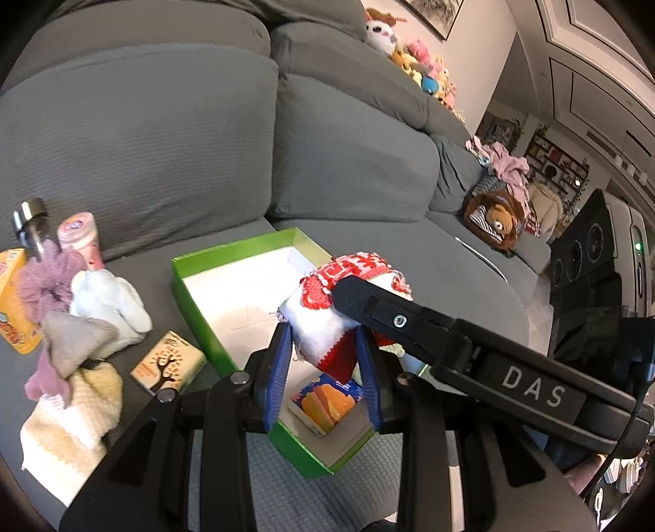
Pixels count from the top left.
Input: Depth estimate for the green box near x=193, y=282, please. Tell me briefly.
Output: 0.284 metres.
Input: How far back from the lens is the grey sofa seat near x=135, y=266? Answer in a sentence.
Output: That's 0.309 metres.
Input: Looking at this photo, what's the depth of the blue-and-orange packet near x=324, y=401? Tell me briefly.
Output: Somewhere near 0.222 metres.
